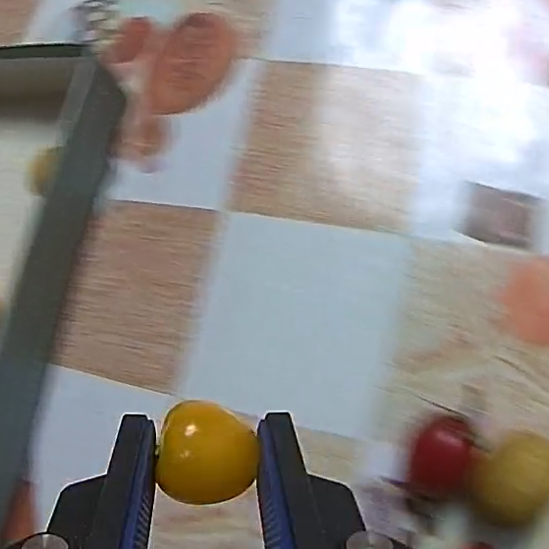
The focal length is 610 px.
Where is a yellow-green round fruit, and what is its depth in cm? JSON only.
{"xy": [208, 456], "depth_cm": 11.4}
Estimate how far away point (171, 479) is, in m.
0.115
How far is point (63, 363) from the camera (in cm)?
21.2
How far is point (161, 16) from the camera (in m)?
0.251
